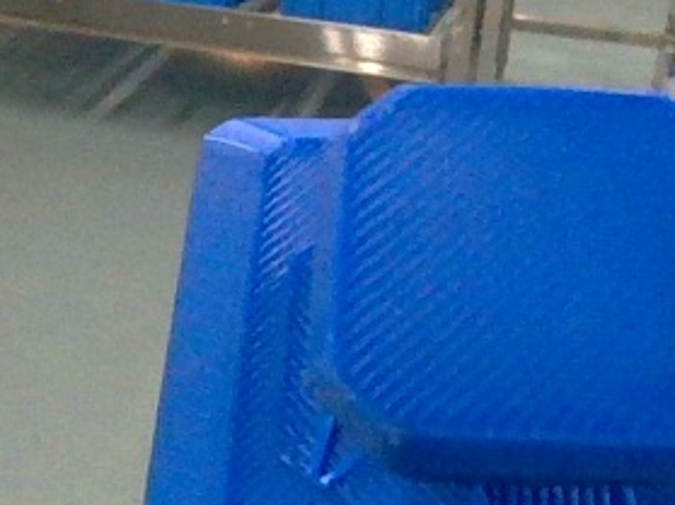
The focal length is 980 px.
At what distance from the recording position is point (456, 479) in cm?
6.1

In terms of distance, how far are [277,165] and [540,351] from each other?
2.8cm

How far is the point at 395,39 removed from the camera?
2.16m

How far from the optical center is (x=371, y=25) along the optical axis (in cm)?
219.5

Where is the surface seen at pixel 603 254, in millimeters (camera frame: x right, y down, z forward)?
(18, 0, 65)

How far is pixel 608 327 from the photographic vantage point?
6.2 cm

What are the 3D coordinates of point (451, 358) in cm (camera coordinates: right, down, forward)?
(0.7, 0.7, 6.2)

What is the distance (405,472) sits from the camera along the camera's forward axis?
6.0 centimetres

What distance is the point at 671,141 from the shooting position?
0.231 ft

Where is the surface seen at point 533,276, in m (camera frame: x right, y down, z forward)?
(0.013, 0.002, 0.065)

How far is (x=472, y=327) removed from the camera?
0.206ft

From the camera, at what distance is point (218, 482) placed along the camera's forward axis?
65 mm

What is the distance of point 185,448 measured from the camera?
6.7 cm
